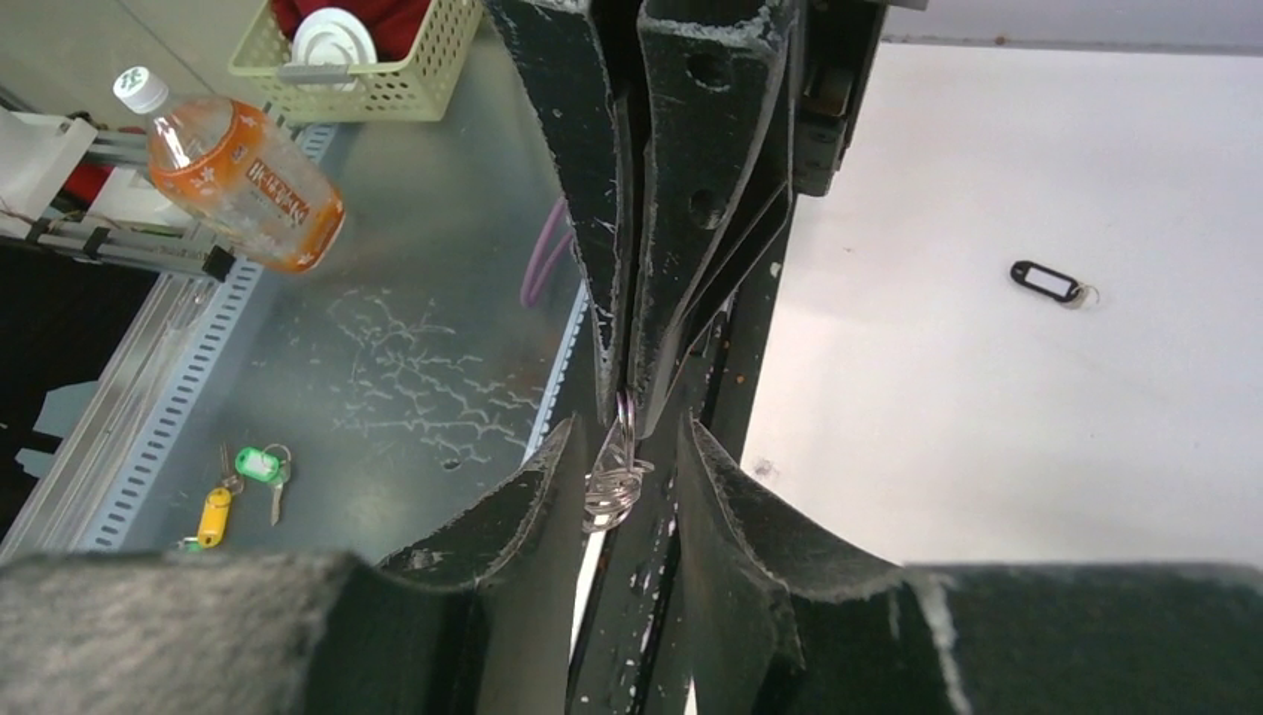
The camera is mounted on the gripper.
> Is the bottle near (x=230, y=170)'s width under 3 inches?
no
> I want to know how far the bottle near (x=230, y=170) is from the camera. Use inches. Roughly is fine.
20 inches
